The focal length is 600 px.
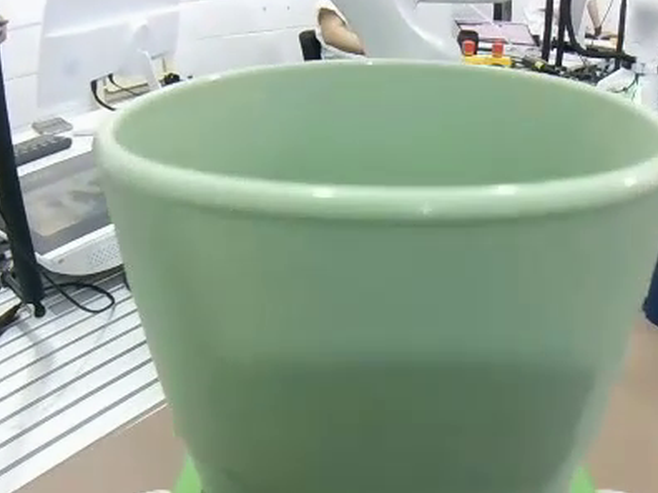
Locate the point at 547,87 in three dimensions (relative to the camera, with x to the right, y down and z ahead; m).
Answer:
(0.040, -0.031, 0.105)

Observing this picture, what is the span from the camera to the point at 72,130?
117.9 centimetres

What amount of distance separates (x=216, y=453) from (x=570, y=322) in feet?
0.160

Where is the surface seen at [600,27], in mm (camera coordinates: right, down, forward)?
(1861, -1576, 3733)

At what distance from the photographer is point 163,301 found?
66 mm

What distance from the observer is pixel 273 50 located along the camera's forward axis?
9.999 feet

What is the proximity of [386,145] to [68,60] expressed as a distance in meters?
0.987

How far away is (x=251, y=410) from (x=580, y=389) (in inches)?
1.55

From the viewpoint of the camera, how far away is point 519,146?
11.4 centimetres

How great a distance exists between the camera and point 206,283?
0.059m

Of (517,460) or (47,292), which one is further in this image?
(47,292)

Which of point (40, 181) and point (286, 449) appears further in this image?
point (40, 181)

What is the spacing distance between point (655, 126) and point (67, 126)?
1291 mm

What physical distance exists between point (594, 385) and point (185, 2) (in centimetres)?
286.8

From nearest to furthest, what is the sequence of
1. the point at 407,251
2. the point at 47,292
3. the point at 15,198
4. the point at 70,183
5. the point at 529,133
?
the point at 407,251
the point at 529,133
the point at 15,198
the point at 47,292
the point at 70,183

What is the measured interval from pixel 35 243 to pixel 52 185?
221mm

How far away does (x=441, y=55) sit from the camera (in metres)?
0.635

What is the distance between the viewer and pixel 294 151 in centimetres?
12.2

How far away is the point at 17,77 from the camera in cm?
215.8

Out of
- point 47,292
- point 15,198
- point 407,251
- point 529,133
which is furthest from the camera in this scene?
point 47,292

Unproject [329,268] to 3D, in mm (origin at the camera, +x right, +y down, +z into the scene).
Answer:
(0, 2, 54)

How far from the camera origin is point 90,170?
0.892 meters

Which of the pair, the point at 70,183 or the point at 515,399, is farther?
the point at 70,183
